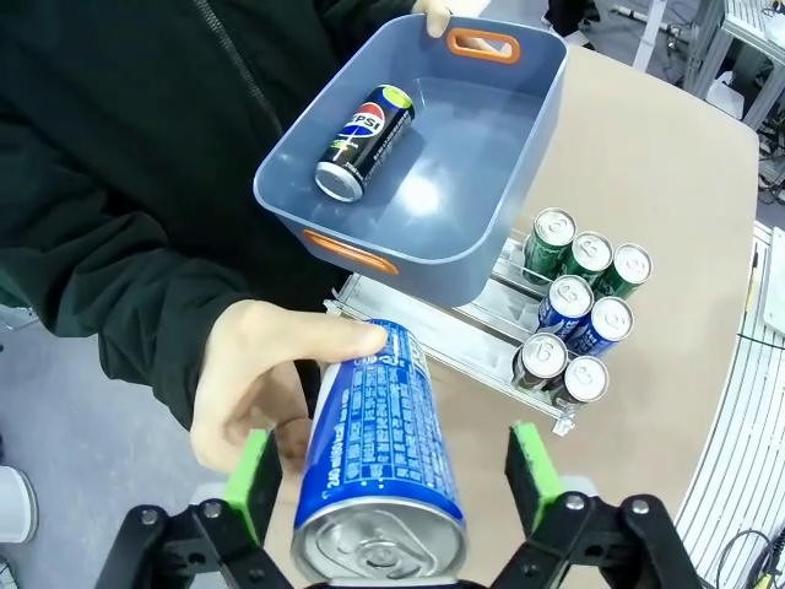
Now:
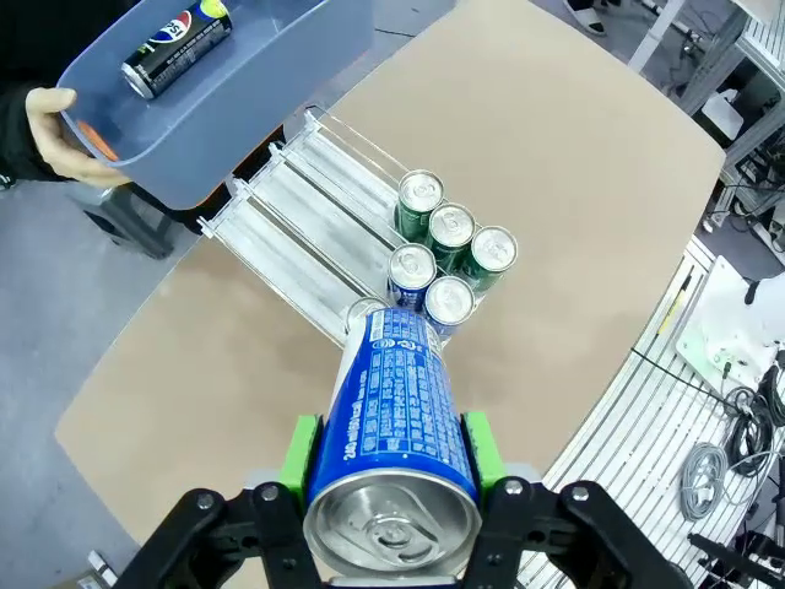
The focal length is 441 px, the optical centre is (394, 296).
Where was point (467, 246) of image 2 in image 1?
[611, 267]
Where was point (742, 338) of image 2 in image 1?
out of view
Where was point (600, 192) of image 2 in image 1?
[675, 197]
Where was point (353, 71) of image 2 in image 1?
hidden
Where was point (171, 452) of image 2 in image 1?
hidden
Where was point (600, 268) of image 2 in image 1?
[696, 264]
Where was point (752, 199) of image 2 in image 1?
[771, 169]
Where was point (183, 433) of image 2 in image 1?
hidden
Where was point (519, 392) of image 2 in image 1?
[663, 392]
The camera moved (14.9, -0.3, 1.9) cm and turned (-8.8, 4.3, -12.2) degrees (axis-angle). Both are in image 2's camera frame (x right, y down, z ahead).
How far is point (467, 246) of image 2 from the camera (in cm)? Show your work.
Same point in image 1: (611, 267)
Lens distortion: too large to triangulate
Depth ≈ 48.4 cm
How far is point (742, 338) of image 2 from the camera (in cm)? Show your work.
Same point in image 1: out of view, so can't triangulate
Depth ≈ 62.3 cm
